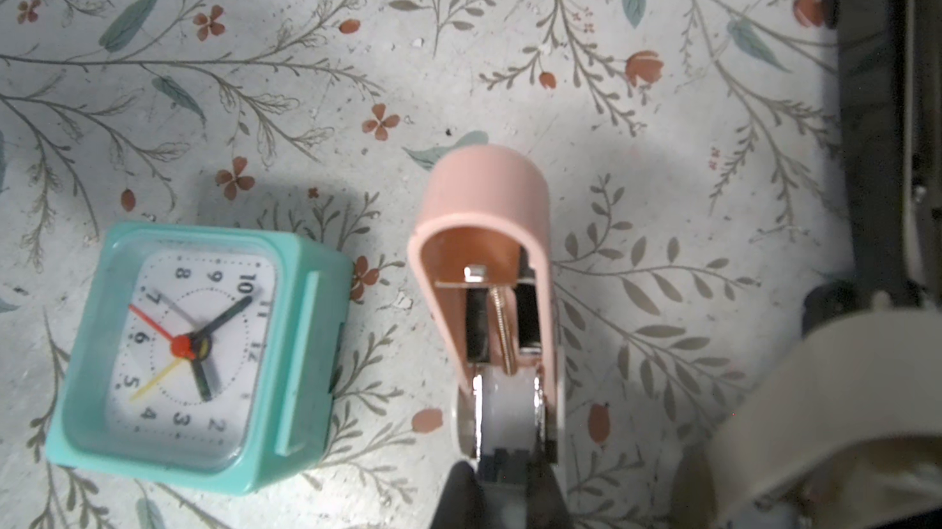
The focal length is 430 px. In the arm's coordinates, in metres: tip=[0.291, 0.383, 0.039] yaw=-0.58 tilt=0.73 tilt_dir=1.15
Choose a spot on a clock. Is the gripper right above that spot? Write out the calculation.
Clock: pixel (196, 386)
Where the gripper would land: (498, 487)
Gap right in the picture ≈ -0.081 m
Gap up in the picture ≈ 0.020 m
Picture right, in the arm's axes = (cos(yaw), sin(yaw)) = (cos(-0.58), sin(-0.58)) = (0.836, -0.548)
Picture up, in the arm's axes = (-sin(yaw), cos(yaw)) = (0.548, 0.836)
Move = gap right × picture right + gap up × picture up = -0.081 × (0.836, -0.548) + 0.020 × (0.548, 0.836) = (-0.057, 0.061) m
Goal = tip + move = (0.291, 0.383) + (-0.057, 0.061) = (0.234, 0.444) m
Distance to move = √((-0.057)² + 0.061²) = 0.083 m
Lined up (within 0.02 m)? 0.083 ≥ 0.02, so no
